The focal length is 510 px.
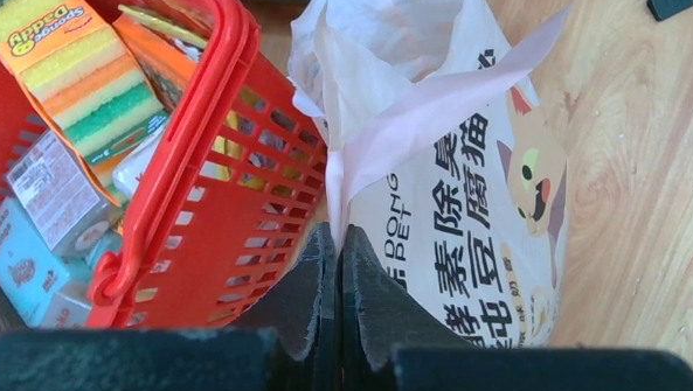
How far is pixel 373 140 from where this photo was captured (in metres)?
0.166

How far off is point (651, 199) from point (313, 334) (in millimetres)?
371

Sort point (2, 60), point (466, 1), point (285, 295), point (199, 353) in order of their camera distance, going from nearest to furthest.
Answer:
point (199, 353), point (285, 295), point (466, 1), point (2, 60)

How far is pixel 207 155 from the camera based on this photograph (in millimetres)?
248

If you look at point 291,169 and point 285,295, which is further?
point 291,169

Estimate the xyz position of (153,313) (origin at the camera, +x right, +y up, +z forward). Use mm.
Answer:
(-113, -69, 298)

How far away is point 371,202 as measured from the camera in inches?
6.82

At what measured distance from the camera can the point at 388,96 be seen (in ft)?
0.616

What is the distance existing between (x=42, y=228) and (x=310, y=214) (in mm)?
234

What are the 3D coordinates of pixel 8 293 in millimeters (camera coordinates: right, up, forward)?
(-308, -89, 458)

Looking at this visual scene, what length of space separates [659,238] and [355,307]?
1.168ft

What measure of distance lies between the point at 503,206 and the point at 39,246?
0.401 meters

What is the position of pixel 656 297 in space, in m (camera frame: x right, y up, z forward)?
(0.221, -0.073, 0.362)

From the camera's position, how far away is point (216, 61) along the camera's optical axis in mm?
227

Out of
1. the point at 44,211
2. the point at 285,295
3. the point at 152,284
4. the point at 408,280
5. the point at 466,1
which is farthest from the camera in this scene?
the point at 44,211

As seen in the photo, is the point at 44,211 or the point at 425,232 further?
the point at 44,211

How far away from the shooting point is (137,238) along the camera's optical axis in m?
0.235

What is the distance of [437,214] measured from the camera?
21.0 cm

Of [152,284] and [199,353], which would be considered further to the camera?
[152,284]

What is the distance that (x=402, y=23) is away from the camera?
0.699 feet

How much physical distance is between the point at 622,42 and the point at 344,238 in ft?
1.162

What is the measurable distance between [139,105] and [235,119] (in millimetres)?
138

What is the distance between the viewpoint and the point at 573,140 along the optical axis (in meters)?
0.392
